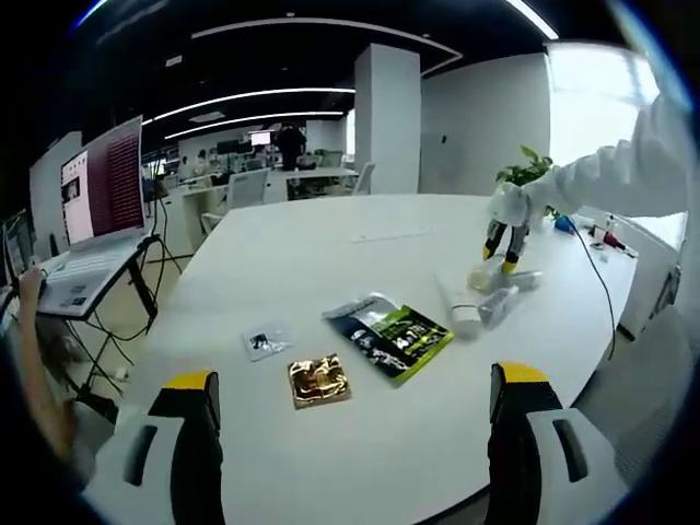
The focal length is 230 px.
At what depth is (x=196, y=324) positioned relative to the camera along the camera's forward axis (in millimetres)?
312

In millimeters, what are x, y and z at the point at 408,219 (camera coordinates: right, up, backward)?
(193, 155, -803)

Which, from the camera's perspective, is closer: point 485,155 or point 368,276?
point 368,276

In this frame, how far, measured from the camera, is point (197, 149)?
4.48m

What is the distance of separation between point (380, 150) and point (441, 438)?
10.010ft

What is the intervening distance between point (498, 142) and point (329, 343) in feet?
10.07

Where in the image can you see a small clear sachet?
(266, 340)

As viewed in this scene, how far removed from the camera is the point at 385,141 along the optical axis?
8.861 feet

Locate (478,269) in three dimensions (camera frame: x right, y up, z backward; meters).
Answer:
(0.238, -0.013, -0.400)

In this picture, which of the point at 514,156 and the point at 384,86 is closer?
the point at 514,156

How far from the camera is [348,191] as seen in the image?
10.246ft

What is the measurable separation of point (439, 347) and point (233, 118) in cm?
631.3

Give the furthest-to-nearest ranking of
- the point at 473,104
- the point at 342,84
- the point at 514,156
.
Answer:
the point at 342,84 > the point at 473,104 > the point at 514,156

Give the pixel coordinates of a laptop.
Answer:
(93,202)

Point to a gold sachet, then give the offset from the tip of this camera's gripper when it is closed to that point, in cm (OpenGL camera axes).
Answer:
(317, 378), offset (-4.0, -8.5, -11.9)

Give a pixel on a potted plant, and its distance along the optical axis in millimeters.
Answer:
(527, 170), 755 millimeters

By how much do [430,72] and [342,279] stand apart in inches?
173.34

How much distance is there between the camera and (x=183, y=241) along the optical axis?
209.3cm

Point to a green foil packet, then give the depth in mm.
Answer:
[388, 337], 300 mm

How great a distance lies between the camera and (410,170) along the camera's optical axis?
2957mm

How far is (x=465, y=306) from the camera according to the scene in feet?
1.01

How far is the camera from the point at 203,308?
0.35 metres
